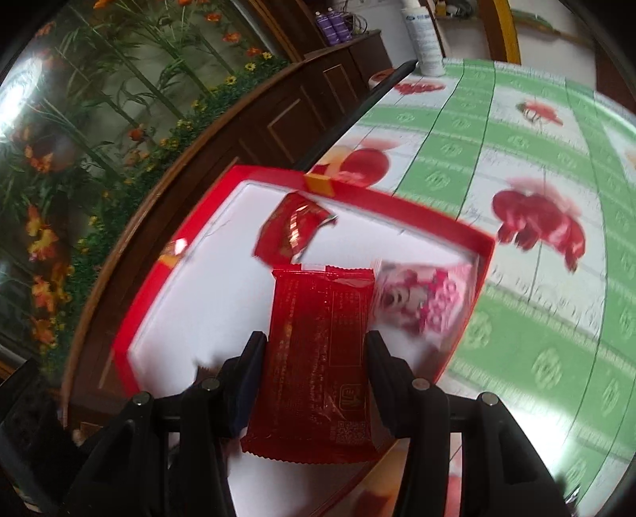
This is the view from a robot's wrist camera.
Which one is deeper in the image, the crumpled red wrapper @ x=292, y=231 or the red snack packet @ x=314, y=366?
The crumpled red wrapper
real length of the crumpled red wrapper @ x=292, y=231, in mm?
Around 61 millimetres
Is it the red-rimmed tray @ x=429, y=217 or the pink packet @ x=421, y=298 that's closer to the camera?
The pink packet
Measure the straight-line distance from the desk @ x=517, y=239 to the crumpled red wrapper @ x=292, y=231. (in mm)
Around 164 millimetres
